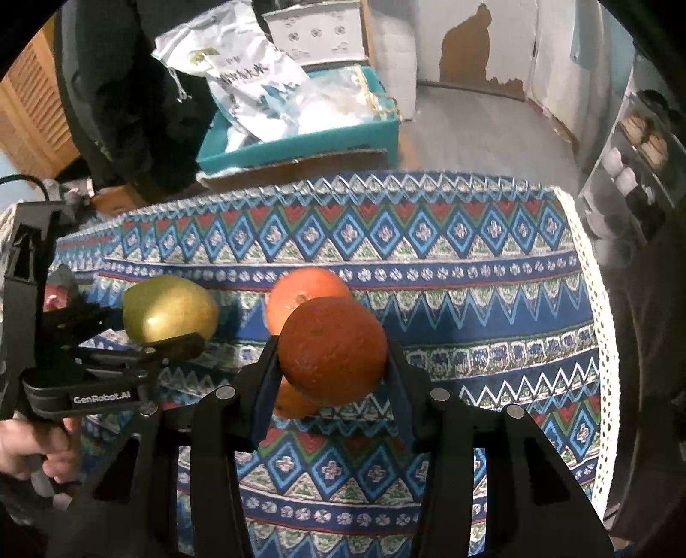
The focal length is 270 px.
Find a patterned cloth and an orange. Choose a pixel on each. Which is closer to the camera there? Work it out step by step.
Patterned cloth: at (470, 270), depth: about 21.6 cm
Orange: at (332, 344), depth: about 8.9 cm
Depths: 8.9 < 21.6
Closer: orange
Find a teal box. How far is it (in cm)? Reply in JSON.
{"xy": [380, 134], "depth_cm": 37.4}
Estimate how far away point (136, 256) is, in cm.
27.5
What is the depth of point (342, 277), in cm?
23.7
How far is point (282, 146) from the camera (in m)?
0.380
